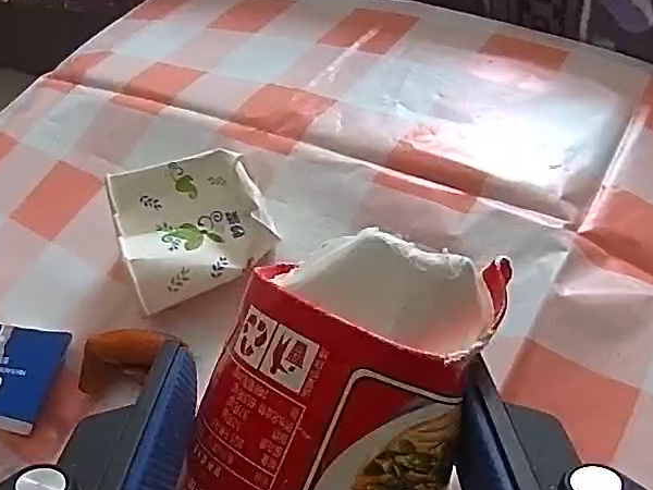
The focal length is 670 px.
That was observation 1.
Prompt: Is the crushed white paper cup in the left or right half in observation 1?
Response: Left.

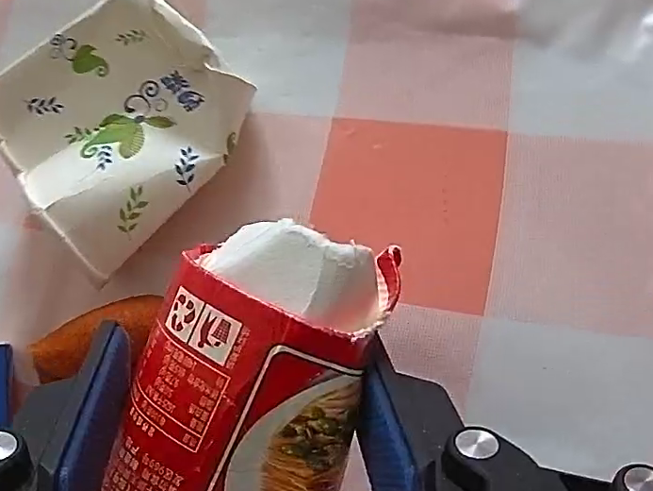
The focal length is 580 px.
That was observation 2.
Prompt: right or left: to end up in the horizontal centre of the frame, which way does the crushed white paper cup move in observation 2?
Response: Right.

